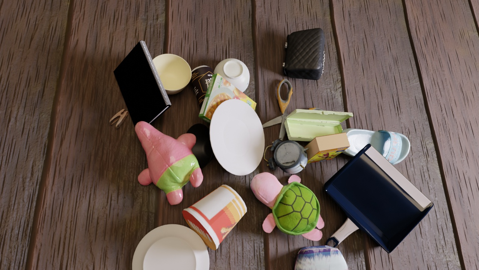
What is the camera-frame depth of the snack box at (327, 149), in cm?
95.9
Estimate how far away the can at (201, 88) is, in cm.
99.6
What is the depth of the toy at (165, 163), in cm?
89.6
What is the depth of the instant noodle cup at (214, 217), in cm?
86.5
